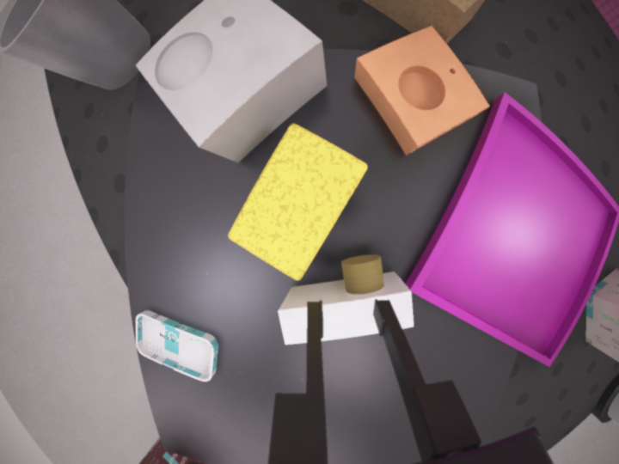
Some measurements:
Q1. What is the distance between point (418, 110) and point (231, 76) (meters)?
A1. 0.127

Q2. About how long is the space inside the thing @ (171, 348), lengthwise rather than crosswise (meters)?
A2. 0.087

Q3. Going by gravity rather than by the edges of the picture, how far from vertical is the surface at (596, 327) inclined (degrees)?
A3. 0

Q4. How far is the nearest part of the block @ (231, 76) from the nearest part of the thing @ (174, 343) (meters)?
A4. 0.160

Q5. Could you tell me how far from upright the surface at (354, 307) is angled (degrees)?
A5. 90

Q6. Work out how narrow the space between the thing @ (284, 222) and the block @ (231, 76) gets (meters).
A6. 0.019

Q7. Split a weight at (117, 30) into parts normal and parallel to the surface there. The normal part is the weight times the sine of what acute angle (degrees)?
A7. 3

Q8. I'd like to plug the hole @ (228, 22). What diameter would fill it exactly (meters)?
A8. 0.010

